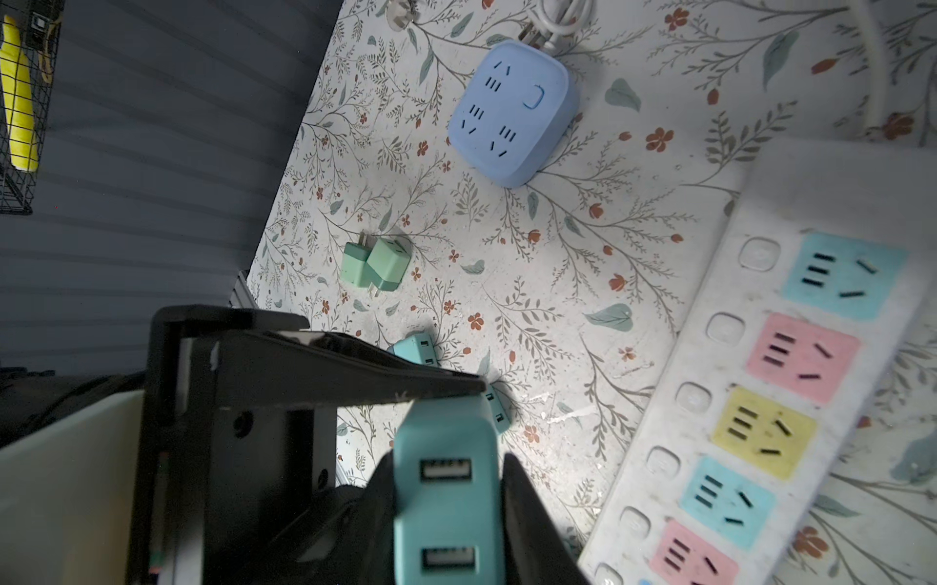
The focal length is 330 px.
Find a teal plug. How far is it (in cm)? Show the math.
Pixel: (388, 259)
Edges: (375, 285), (398, 244)
Span in pixels = √((398 - 375)² + (285 - 244)²) = 47 px
Physical span ≈ 5.2 cm
Distance = focal length · physical span / span in pixels = 330 · 5.2 / 47 = 36.5 cm
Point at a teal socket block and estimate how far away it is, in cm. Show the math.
Pixel: (447, 522)
Edges: (396, 490), (499, 489)
Span in pixels = √((499 - 396)² + (490 - 489)²) = 103 px
Physical span ≈ 2.4 cm
Distance = focal length · physical span / span in pixels = 330 · 2.4 / 103 = 7.7 cm
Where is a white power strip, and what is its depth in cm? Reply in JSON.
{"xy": [818, 277], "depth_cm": 16.6}
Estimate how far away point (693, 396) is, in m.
0.192
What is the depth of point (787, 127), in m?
0.198
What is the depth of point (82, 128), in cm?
42.5
